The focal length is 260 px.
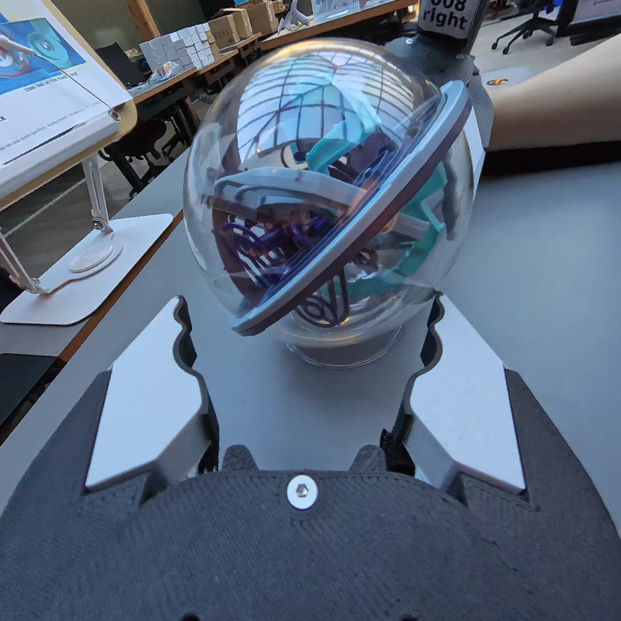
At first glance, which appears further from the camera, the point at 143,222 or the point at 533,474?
the point at 143,222

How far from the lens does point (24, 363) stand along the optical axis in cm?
27.8

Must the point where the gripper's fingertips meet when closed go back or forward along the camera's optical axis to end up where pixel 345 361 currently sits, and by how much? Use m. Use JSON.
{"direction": "forward", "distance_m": 0.046}

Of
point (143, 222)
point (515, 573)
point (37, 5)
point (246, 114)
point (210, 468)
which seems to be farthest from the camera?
point (143, 222)

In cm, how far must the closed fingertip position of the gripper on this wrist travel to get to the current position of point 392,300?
5.2

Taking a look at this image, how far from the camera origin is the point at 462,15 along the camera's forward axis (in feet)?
0.593

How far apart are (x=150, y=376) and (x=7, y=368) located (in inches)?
13.44

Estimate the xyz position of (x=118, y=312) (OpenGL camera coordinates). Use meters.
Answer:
(-0.220, -0.002, -0.300)

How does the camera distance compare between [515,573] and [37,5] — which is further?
[37,5]

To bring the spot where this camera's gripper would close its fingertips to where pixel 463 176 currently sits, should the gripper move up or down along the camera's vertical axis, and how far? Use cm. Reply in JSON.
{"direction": "up", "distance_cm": 4.3}

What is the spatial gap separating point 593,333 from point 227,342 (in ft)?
0.894

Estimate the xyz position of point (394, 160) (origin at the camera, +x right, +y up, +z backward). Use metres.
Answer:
(0.030, 0.054, -0.094)

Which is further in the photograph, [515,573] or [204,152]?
[204,152]

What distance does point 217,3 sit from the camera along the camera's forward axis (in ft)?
15.475

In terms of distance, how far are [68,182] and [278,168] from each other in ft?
17.941

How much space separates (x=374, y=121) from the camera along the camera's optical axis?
10.1 cm

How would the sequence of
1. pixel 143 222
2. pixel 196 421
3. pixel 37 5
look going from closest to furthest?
pixel 196 421 → pixel 37 5 → pixel 143 222

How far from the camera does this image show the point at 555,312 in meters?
0.188

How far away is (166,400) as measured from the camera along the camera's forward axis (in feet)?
0.238

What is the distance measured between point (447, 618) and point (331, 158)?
0.393 ft

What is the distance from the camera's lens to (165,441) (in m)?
0.063

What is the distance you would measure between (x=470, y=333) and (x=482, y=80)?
2.240 ft

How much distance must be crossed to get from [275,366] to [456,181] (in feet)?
0.550

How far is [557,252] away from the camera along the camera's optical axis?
0.724 feet

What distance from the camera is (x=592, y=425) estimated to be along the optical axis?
0.469ft

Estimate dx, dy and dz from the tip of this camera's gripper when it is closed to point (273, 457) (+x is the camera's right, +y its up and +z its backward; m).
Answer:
(-0.024, -0.109, -0.015)

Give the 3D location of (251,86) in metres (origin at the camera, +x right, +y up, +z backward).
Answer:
(-0.025, 0.096, -0.112)
